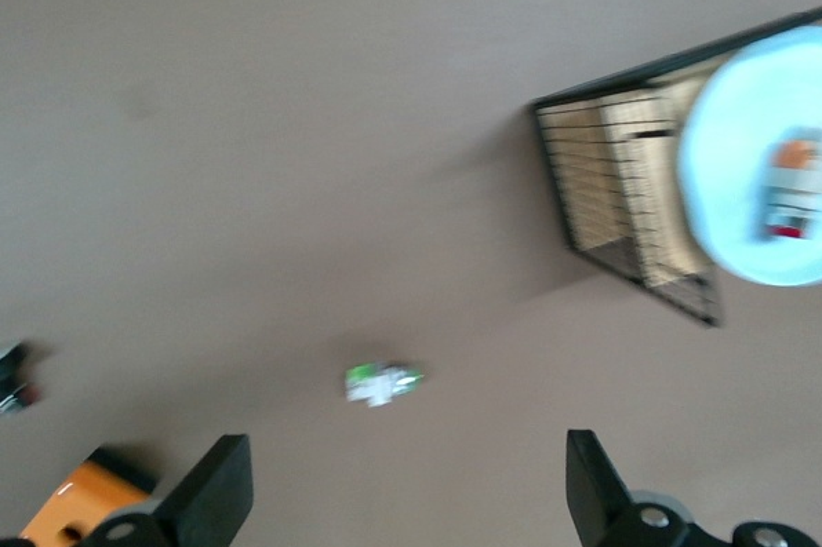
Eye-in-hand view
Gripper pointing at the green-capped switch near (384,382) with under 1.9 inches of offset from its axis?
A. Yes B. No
B
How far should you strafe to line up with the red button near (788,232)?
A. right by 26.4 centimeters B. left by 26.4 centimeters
A
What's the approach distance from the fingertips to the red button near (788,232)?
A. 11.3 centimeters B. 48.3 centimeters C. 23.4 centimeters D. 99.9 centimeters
C
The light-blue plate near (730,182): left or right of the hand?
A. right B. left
A
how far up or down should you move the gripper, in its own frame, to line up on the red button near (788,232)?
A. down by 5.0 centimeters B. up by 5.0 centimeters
B
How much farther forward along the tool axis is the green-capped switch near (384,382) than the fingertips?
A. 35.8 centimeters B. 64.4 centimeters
A
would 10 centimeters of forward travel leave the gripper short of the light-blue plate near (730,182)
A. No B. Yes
B
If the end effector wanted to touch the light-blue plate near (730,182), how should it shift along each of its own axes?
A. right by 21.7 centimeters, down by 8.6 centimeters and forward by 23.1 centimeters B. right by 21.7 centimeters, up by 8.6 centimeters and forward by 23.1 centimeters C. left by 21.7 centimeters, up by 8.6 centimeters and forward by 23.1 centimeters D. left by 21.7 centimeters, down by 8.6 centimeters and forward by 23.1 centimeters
B
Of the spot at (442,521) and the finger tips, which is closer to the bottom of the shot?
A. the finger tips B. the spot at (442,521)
B
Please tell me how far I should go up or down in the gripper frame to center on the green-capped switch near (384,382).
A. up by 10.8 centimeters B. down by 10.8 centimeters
B
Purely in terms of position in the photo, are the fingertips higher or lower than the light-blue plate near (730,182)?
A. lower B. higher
A
